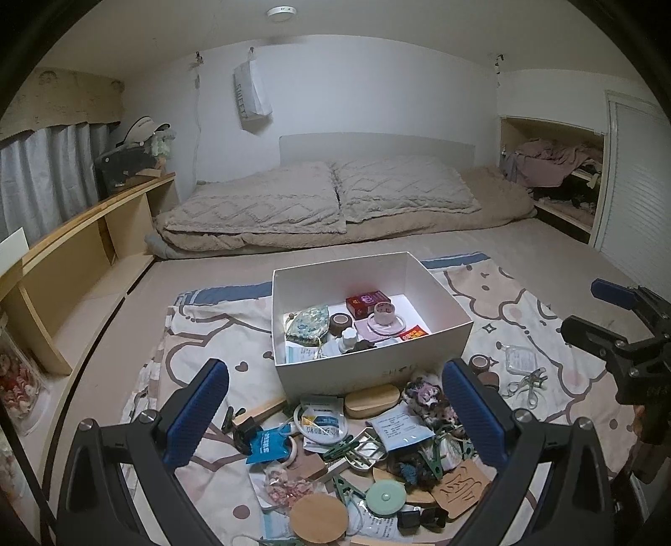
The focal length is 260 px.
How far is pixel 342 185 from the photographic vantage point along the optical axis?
1.03m

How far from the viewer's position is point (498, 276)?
654 millimetres

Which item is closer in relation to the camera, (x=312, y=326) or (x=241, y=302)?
(x=312, y=326)

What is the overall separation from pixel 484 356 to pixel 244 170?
124.9cm

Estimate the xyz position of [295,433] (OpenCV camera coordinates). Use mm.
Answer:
(-53, 201, 313)

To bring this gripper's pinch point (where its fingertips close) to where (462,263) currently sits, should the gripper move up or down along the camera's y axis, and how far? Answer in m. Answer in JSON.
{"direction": "up", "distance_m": 0.112}

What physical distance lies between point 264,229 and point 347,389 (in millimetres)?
702

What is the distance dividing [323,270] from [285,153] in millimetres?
873

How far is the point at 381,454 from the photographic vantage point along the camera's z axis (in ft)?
0.95

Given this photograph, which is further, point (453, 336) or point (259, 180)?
point (259, 180)

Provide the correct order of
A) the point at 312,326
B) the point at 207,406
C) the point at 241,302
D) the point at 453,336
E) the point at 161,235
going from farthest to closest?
the point at 161,235 → the point at 241,302 → the point at 312,326 → the point at 453,336 → the point at 207,406

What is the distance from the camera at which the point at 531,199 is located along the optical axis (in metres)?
1.13

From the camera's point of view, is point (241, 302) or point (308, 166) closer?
point (241, 302)

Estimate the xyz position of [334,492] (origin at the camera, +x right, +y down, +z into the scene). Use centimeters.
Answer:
(0.1, 26.0, 25.2)

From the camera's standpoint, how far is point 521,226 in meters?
1.05

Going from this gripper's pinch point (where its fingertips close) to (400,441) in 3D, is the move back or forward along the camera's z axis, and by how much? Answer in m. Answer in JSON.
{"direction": "forward", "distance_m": 0.142}

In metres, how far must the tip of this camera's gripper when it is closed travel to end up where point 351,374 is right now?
0.24

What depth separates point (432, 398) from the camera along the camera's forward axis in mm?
315

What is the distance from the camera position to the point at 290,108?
40.07 inches

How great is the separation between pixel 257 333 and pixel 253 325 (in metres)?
0.03

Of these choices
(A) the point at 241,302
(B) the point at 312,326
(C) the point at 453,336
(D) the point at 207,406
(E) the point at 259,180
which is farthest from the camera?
(E) the point at 259,180

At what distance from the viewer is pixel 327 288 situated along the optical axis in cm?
58.1

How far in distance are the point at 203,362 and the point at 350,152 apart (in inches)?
45.88

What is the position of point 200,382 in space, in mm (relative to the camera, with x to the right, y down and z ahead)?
(-52, 37, 86)

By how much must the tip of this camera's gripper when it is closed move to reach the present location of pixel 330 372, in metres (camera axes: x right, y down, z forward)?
(-0.004, 0.082, 0.212)

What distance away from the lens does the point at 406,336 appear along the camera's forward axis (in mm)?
454

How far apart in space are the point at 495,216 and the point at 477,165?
534mm
